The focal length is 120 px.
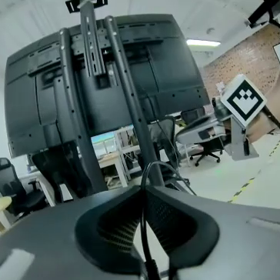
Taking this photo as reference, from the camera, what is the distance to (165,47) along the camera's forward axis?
511mm

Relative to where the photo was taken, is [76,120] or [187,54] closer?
[76,120]

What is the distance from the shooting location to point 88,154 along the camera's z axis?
0.375 metres

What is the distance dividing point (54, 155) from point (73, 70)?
0.906m

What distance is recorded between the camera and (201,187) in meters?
1.401

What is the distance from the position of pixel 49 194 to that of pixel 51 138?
1035mm

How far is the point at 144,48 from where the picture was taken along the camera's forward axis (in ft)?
1.620

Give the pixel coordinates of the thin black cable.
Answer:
(144, 233)

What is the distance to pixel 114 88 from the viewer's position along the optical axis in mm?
464

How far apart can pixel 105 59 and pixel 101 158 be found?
103.2cm

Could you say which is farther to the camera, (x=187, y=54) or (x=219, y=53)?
(x=219, y=53)

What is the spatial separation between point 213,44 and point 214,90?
1740 mm

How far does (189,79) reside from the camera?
53.8 centimetres

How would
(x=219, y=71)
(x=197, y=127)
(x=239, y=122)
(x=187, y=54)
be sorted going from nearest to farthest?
1. (x=239, y=122)
2. (x=197, y=127)
3. (x=187, y=54)
4. (x=219, y=71)

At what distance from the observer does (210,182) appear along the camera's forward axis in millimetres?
1415

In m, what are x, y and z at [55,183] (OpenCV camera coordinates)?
(-0.805, 0.432, 0.952)

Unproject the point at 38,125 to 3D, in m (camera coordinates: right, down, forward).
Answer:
(-0.478, -0.058, 0.445)

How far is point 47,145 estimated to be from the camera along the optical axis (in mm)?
452
